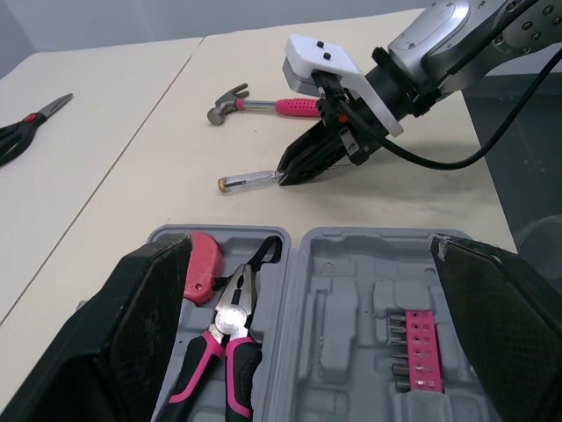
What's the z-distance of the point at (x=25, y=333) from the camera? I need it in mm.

266 millimetres

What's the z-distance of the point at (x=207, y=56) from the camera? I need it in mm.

576 millimetres

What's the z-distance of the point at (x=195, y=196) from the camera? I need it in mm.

341 millimetres

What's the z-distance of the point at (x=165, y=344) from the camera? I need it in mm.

78 millimetres

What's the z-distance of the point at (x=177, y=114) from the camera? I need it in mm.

459 millimetres

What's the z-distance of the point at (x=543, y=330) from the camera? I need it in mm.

61 millimetres

